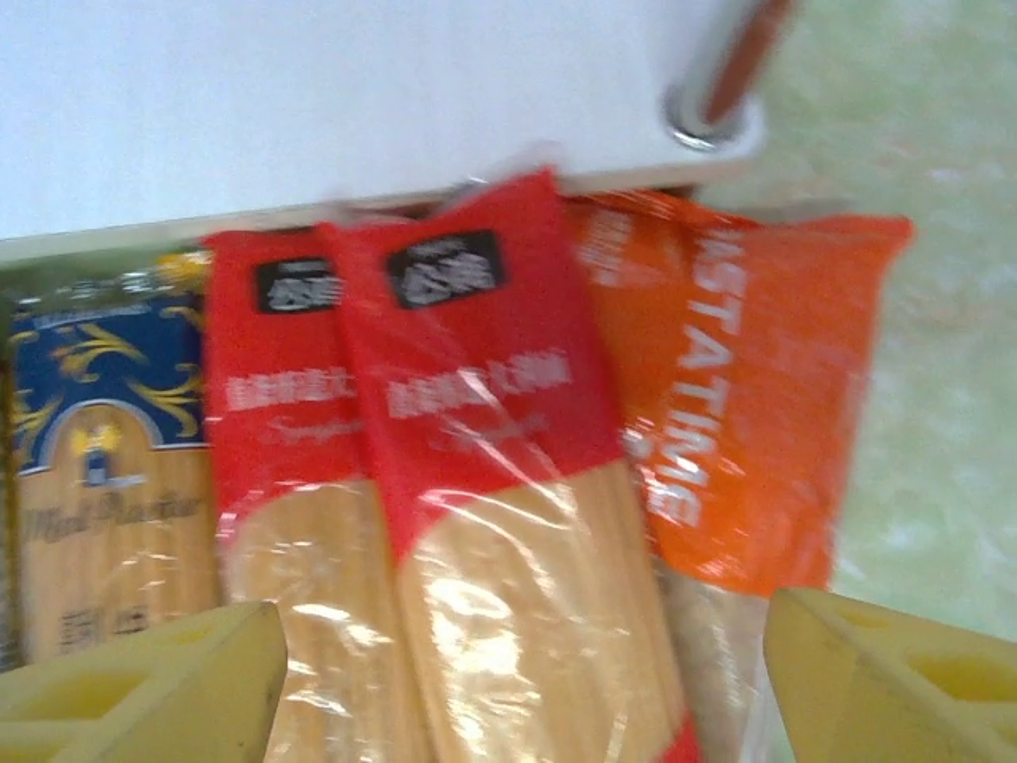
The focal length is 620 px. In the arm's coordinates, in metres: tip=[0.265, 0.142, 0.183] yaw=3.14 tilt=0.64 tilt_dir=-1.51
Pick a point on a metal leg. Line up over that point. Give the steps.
Metal leg: at (739, 65)
Spot straight below the gripper: (540, 562)
Gap right in the image ≈ 0.067 m
Gap up in the image ≈ 0.149 m
Image right, in the arm's axes = (cos(yaw), sin(yaw)) = (cos(3.14), sin(3.14)) = (-1.000, 0.002)
Image up, in the arm's axes = (-sin(yaw), cos(yaw)) = (-0.002, -1.000)
Move = gap right × image right + gap up × image up = 0.067 × (-1.000, 0.002) + 0.149 × (-0.002, -1.000) = (-0.067, -0.149) m
Goal = tip + move = (0.265, 0.142) + (-0.067, -0.149) = (0.198, -0.007) m
Length of the move = √((-0.067)² + (-0.149)²) = 0.163 m
Lined up to begin with (within 0.02 m)? 0.163 ≥ 0.02, so no
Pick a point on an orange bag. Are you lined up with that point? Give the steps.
Orange bag: at (763, 383)
Spot straight below the gripper: (540, 562)
Gap right in the image ≈ 0.078 m
Gap up in the image ≈ 0.057 m
Image right, in the arm's axes = (cos(yaw), sin(yaw)) = (cos(3.14), sin(3.14)) = (-1.000, 0.002)
Image up, in the arm's axes = (-sin(yaw), cos(yaw)) = (-0.002, -1.000)
Move = gap right × image right + gap up × image up = 0.078 × (-1.000, 0.002) + 0.057 × (-0.002, -1.000) = (-0.078, -0.057) m
Goal = tip + move = (0.265, 0.142) + (-0.078, -0.057) = (0.187, 0.085) m
Length of the move = √((-0.078)² + (-0.057)²) = 0.097 m
Lined up (within 0.02 m)? 0.097 ≥ 0.02, so no
